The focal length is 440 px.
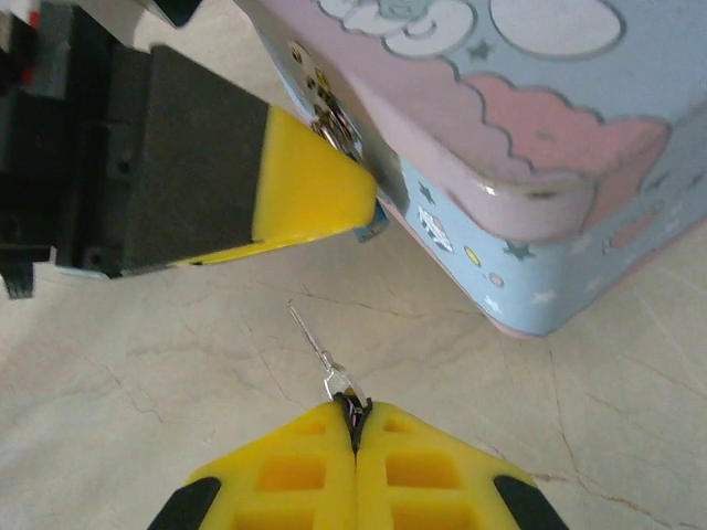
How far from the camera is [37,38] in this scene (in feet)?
0.345

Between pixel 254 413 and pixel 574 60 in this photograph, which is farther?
pixel 254 413

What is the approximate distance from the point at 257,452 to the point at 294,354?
0.141m

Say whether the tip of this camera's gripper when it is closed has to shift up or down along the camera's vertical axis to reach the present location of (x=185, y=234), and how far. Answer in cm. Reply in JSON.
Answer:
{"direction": "up", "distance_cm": 4.3}

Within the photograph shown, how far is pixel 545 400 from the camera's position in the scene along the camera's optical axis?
15.1 cm

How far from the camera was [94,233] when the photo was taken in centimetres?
12.0

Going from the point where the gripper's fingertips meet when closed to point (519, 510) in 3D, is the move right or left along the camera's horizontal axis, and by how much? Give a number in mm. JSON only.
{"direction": "right", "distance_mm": 21}

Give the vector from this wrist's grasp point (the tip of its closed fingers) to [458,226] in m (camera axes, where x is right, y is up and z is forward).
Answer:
(0.025, 0.045, 0.011)

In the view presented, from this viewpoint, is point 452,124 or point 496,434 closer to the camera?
point 452,124

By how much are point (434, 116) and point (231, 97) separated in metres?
0.054

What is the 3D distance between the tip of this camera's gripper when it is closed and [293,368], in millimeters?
120

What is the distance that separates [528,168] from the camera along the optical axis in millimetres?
74

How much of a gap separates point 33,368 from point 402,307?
306 millimetres

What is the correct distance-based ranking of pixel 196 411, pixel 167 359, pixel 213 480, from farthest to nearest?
pixel 167 359 > pixel 196 411 > pixel 213 480

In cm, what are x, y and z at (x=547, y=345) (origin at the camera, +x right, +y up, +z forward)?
(7.2, -2.8, 15.6)

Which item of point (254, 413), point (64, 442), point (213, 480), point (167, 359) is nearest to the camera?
point (213, 480)

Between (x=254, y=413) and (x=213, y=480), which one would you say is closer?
(x=213, y=480)

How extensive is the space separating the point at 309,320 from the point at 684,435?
0.148 metres

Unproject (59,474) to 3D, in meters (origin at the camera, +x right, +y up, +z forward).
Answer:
(-0.184, -0.132, 0.273)

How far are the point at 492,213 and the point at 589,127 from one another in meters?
0.021

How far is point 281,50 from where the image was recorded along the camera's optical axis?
0.485 ft

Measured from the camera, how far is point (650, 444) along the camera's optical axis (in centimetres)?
13.2

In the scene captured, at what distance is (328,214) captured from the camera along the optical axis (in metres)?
0.124

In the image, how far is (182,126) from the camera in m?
0.109

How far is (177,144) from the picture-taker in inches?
4.30

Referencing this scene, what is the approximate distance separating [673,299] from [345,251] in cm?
13.3

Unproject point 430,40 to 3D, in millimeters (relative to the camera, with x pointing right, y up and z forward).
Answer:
(17, 48, 91)
